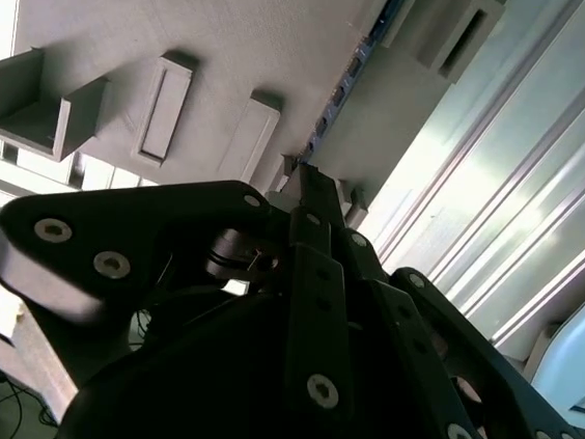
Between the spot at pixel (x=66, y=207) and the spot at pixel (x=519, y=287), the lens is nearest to the spot at pixel (x=66, y=207).
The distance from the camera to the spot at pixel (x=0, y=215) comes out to 0.07 m.
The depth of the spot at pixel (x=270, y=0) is 0.19 m.
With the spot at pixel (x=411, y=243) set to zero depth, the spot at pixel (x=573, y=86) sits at -0.05 m.
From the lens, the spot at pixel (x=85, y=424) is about 0.05 m away.
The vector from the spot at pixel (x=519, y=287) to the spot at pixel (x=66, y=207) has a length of 0.29 m.
